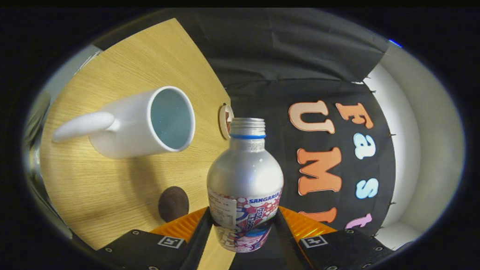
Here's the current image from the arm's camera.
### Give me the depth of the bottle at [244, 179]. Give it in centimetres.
Approx. 10.4 cm.

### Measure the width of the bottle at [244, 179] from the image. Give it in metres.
Approx. 0.061 m.

